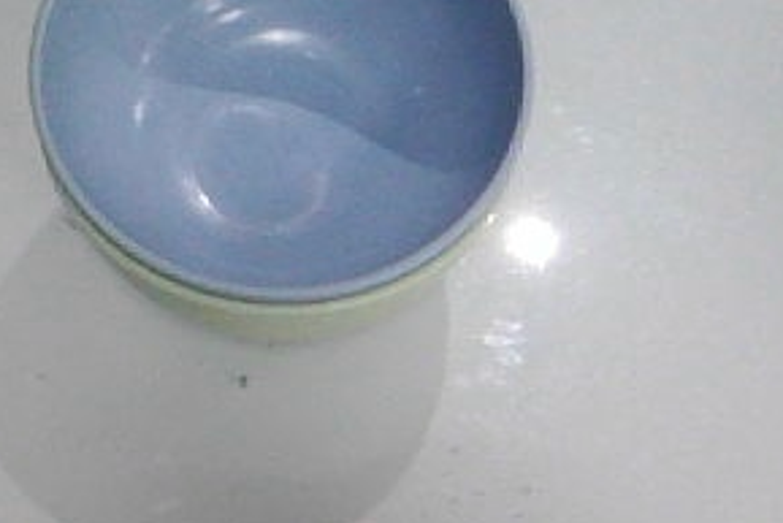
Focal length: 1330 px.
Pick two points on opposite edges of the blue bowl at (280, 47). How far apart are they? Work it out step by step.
Real size ≈ 13.1 cm
Edges: (33, 81), (524, 81)
Size in pixels = 524 - 33 = 491 px
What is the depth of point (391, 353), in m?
0.398
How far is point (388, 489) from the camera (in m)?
0.378
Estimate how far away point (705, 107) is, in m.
0.444
